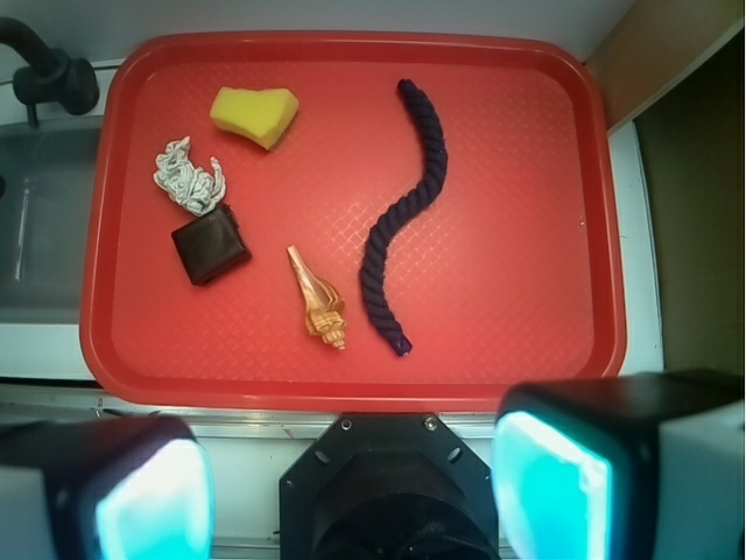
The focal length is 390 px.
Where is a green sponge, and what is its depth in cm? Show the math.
Position in the image: (254, 116)
Edges: (218, 93), (289, 125)
Size in the image = √((289 − 218)² + (125 − 93)²) = 78 px
Physical size ≈ 5.8 cm
Distance = focal length × physical size / size in the image = 390 × 5.8 / 78 = 29.0 cm
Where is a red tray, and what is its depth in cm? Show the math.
Position in the image: (350, 373)
Edges: (90, 219), (615, 224)
Size in the image = √((615 − 90)² + (224 − 219)²) = 525 px
Physical size ≈ 41.4 cm
Distance = focal length × physical size / size in the image = 390 × 41.4 / 525 = 30.8 cm
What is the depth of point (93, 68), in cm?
32.7
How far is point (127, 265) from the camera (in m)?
0.299
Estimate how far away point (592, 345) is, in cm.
29.2
